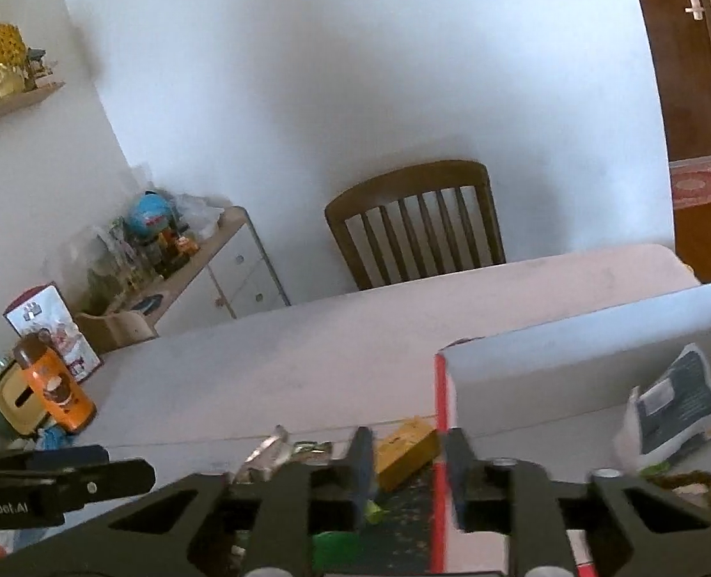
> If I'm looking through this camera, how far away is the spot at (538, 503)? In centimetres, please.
7.0 cm.
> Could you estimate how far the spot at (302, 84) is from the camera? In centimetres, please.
123.1 cm.
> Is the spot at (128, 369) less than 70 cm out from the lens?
No.
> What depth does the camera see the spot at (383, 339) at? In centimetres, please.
62.2 cm.
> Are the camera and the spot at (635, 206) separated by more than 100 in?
No.
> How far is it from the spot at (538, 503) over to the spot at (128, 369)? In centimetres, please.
94.4 cm.
